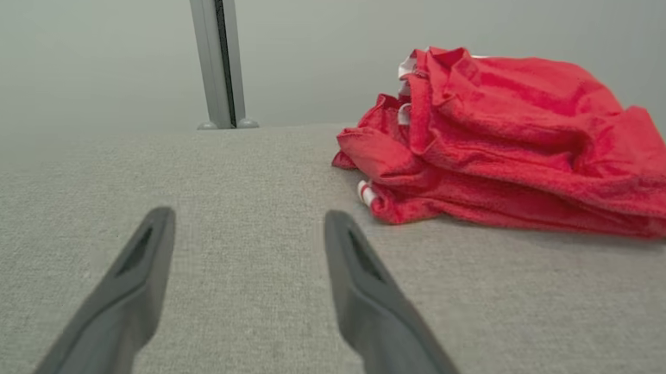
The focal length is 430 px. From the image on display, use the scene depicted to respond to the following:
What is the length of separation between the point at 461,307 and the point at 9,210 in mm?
314

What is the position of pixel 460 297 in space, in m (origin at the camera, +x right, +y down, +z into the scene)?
(0.065, 0.057, 0.232)

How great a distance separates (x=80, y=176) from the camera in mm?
326

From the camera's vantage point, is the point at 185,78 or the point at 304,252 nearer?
the point at 304,252

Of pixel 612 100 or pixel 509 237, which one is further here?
pixel 612 100

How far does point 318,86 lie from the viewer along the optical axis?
69.7 centimetres

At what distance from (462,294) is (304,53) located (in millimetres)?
519

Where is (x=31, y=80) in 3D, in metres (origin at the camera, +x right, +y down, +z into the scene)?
(-0.506, -0.184, 0.637)

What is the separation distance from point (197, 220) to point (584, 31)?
2.155 ft

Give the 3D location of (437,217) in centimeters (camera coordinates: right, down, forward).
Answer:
(6.5, 1.9, 28.7)

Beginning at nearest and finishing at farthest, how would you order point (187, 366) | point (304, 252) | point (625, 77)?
point (187, 366) → point (304, 252) → point (625, 77)

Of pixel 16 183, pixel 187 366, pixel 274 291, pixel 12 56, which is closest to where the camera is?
pixel 187 366

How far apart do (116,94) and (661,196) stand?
0.69 metres

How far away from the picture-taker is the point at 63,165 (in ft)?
1.13

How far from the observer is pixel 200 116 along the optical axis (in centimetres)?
70.0

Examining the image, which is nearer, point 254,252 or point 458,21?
point 254,252

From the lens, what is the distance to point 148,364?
7.28 inches

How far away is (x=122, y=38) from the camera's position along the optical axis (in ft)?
2.02

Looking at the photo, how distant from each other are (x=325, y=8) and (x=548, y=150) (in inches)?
18.07

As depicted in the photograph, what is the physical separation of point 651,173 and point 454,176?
0.10 m

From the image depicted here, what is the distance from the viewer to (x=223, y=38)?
0.65 meters

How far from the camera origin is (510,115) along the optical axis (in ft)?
0.91

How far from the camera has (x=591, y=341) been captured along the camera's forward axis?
21.6cm
